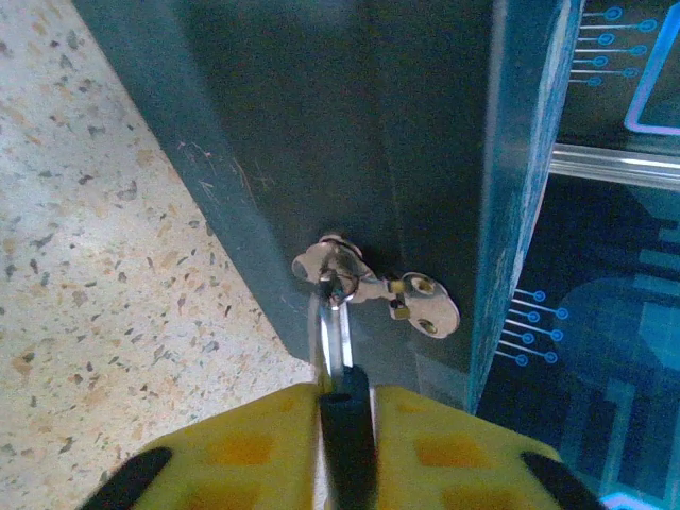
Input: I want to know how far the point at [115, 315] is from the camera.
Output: roughly 9.5 cm
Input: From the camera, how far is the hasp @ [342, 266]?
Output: roughly 9.1 cm
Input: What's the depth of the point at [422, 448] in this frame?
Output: roughly 6.9 cm
